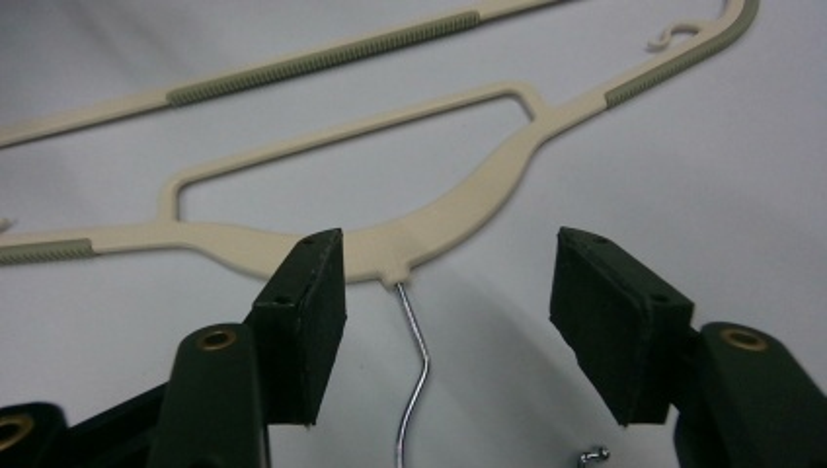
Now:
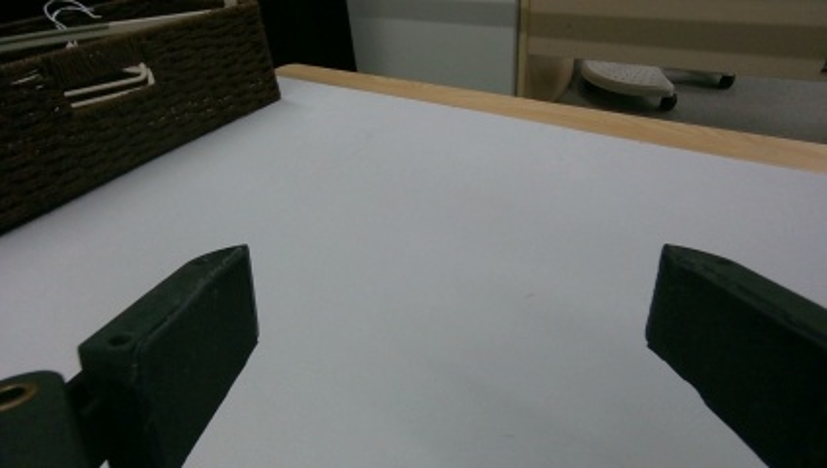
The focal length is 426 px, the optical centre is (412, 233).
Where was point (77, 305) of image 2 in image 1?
[142, 65]
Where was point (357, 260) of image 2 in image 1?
[554, 69]
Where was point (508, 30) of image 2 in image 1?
out of view
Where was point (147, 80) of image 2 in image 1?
out of view
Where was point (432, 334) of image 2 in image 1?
[694, 212]
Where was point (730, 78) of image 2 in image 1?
out of view
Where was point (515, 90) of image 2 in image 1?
out of view
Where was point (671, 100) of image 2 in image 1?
out of view
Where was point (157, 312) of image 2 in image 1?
on the gripper
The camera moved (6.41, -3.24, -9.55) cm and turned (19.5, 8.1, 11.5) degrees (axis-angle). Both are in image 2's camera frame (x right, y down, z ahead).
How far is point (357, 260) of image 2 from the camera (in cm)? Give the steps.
In image 1: (554, 69)
Lens distortion: small
Corrected for the turn = (554, 69) rotated by (-19.5, -8.1, -11.5) degrees = (464, 207)
Parallax in x = 464 - 357 = 107 px
Pixels from centre = 464 - 412 = 52 px
Depth = (focal length * move right - pixels from centre * move ahead) / parallax = (426 * 6.41 - 52 * (-9.55)) / 107 = (2730.66 - (-496.6)) / 107 = 3227.26 / 107 = 30.2 cm
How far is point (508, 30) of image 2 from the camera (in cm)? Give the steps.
In image 1: out of view, so can't triangulate
Depth by eye: about 139.5 cm
